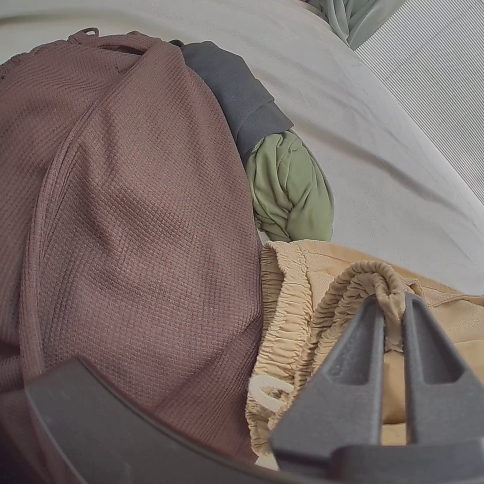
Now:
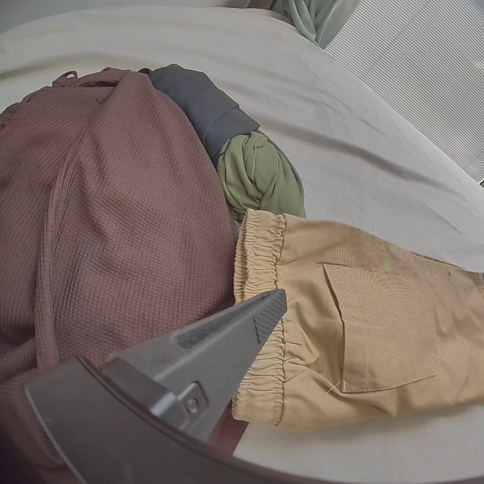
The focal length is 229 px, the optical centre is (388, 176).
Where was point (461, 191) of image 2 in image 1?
[471, 216]
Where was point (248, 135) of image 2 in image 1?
[283, 135]
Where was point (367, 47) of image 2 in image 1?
[397, 56]
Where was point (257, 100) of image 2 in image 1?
[289, 95]
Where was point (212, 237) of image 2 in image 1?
[236, 252]
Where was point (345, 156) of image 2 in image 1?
[371, 168]
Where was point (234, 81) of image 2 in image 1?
[268, 70]
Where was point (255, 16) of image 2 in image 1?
[292, 6]
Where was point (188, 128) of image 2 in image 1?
[219, 119]
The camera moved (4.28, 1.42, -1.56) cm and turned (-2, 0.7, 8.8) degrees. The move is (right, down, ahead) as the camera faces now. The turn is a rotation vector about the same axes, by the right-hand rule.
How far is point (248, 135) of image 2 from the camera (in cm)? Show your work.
Match in image 1: (283, 135)
Lens distortion: too large to triangulate
Estimated depth ≈ 23.5 cm
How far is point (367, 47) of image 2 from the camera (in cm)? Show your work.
Match in image 1: (397, 56)
Lens distortion: too large to triangulate
Estimated depth ≈ 106.6 cm
